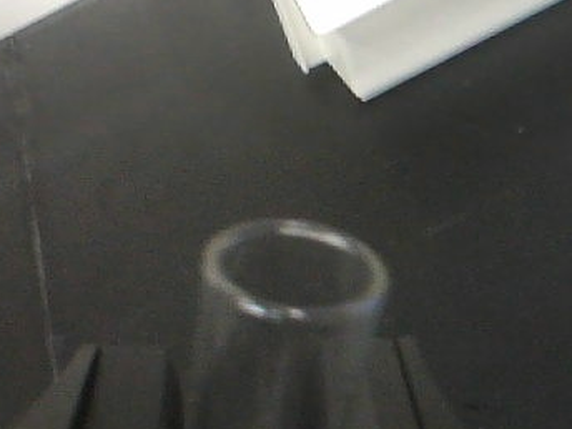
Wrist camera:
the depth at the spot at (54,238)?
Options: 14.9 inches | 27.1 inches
14.9 inches
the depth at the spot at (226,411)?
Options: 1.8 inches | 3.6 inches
3.6 inches
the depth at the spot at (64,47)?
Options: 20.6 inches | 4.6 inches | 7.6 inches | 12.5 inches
20.6 inches
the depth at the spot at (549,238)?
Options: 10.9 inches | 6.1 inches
10.9 inches
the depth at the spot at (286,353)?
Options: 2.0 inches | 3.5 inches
3.5 inches
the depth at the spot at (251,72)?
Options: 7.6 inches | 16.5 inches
16.5 inches
